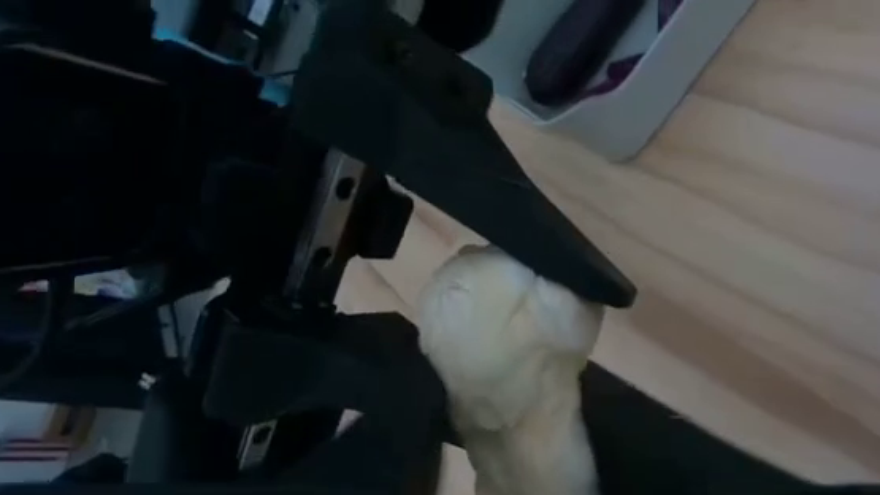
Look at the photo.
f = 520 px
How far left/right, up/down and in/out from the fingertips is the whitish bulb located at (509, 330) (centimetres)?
Go 0.1 cm left, 1.3 cm up and 0.5 cm back.
